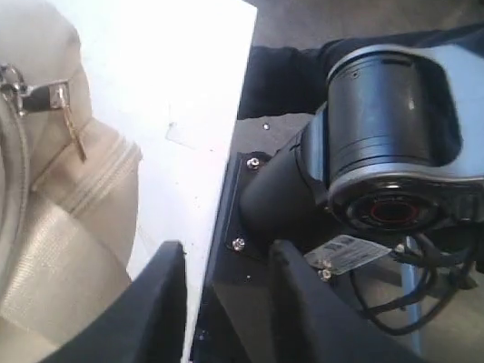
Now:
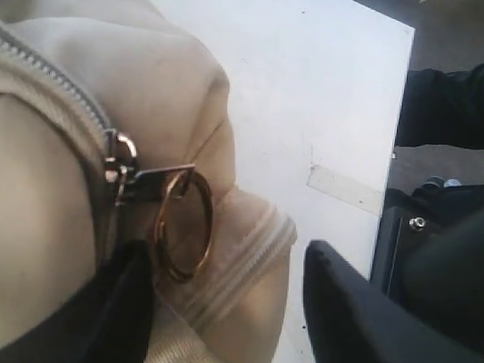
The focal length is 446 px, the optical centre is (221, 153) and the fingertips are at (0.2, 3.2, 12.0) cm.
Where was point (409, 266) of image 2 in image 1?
[243, 196]
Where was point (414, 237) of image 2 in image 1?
[250, 174]
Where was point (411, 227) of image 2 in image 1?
[248, 166]
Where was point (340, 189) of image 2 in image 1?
[194, 141]
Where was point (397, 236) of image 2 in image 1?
[237, 175]
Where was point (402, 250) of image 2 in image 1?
[240, 185]
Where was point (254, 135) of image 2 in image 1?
[117, 97]
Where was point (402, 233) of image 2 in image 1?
[241, 172]
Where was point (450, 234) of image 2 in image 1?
[270, 164]
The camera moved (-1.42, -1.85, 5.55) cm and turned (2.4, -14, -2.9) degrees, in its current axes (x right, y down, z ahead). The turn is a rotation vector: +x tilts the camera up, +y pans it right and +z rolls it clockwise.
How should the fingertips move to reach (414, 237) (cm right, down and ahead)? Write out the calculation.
Match in image 1: (250, 174)
Lens distortion: small
Corrected for the turn = (250, 174) rotated by (-2.4, 14, 2.9) degrees = (362, 199)
Shift in x = 362 − 414 = -52 px
Pixels from centre = 362 − 221 = 141 px
Depth = (focal length × move right − pixels from centre × move ahead) / shift = (446 × (-1.42) − 141 × 5.55) / (-52) = (-633.32 − 782.55) / (-52) = -1415.87 / (-52) = 27.2 cm
Right of the camera = (x − centre x) × depth / focal length = (414 − 221) × 27.2 / 446 = 11.8 cm
Down from the camera = (y − centre y) × depth / focal length = (237 − 153) × 27.2 / 446 = 5.1 cm
Offset = (right, down, depth) − fingertips = (11.8, 5.1, 27.2) − (0.2, 3.2, 12.0) = (11.6, 1.9, 15.2) cm
Between the fingers? no
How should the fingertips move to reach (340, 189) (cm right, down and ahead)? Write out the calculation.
Match in image 1: (194, 141)
Lens distortion: small
Corrected for the turn = (194, 141) rotated by (-2.4, 14, 2.9) degrees = (304, 161)
Shift in x = 304 − 340 = -36 px
Pixels from centre = 304 − 221 = 83 px
Depth = (focal length × move right − pixels from centre × move ahead) / shift = (446 × (-1.42) − 83 × 5.55) / (-36) = (-633.32 − 460.65) / (-36) = -1093.97 / (-36) = 30.4 cm
Right of the camera = (x − centre x) × depth / focal length = (340 − 221) × 30.4 / 446 = 8.1 cm
Down from the camera = (y − centre y) × depth / focal length = (189 − 153) × 30.4 / 446 = 2.5 cm
Offset = (right, down, depth) − fingertips = (8.1, 2.5, 30.4) − (0.2, 3.2, 12.0) = (7.9, -0.7, 18.4) cm
Between the fingers? no
